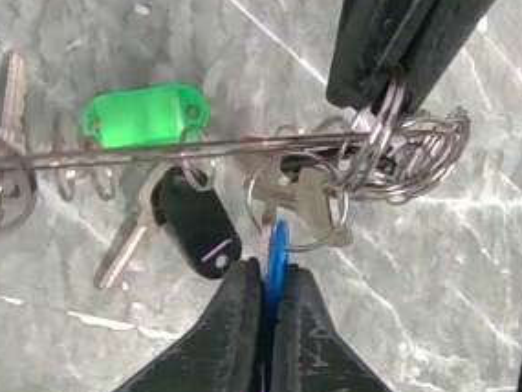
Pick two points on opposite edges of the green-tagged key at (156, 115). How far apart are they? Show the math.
Real span: about 4.6 cm
Endpoints: (82, 122), (208, 111)
Span in pixels = sqrt((208 - 82)^2 + (122 - 111)^2) = 126 px
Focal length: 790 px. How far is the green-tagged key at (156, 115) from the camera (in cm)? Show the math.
Depth = focal length * real span / span in pixels = 790 * 4.6 / 126 = 28.8 cm
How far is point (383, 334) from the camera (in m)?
0.348
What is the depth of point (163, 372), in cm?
9.2
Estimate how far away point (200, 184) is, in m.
0.301
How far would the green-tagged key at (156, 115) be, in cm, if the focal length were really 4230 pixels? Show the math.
Depth = focal length * real span / span in pixels = 4230 * 4.6 / 126 = 154.4 cm
